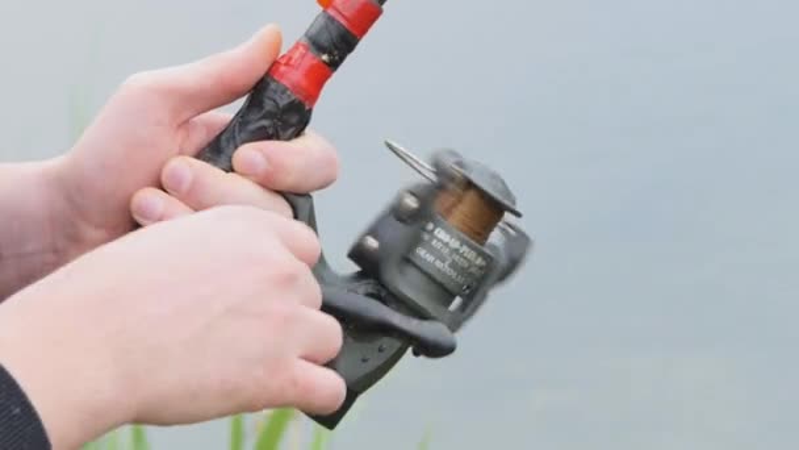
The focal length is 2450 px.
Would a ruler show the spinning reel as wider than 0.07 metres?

yes

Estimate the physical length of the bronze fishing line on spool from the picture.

0.027 metres

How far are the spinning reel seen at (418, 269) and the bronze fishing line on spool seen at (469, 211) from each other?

0.033 metres

